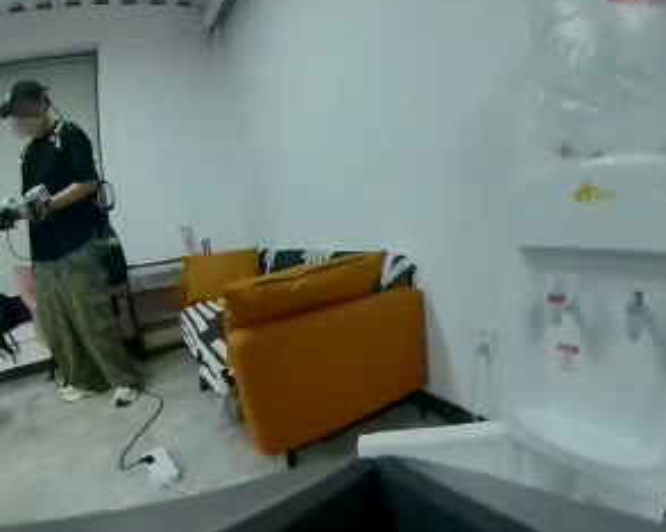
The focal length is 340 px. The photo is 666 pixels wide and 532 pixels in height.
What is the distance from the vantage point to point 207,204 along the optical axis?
2922 millimetres

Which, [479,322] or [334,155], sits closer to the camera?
[479,322]

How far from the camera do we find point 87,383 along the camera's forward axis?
1.921 meters

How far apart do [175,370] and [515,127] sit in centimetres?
232.0

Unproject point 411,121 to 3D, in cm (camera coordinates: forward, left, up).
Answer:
(111.5, -26.1, 50.3)

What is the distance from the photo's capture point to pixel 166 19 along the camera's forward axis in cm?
272.3

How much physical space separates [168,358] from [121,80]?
7.843 feet

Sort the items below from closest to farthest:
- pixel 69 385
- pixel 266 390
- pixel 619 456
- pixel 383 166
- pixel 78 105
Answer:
pixel 619 456 < pixel 266 390 < pixel 383 166 < pixel 69 385 < pixel 78 105

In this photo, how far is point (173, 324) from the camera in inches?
104.71

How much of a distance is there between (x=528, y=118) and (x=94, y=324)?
2.217m

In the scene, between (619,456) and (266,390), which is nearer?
(619,456)

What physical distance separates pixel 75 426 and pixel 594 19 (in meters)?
2.365

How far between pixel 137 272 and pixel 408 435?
269.2 centimetres

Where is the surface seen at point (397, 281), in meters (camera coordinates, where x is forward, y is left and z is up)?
(1.233, -0.236, -0.057)

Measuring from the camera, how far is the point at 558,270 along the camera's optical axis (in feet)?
1.406

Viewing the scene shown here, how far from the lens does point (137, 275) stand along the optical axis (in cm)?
263.3

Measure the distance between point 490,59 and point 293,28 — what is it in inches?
53.09

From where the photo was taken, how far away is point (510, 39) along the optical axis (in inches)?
29.14

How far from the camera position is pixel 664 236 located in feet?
0.934

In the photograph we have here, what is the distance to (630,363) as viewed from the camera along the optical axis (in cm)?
35.5

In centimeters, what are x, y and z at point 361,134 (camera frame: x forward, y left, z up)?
(137.3, -11.0, 54.5)

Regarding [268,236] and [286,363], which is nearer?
[286,363]

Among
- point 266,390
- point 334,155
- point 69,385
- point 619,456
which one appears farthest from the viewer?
point 69,385
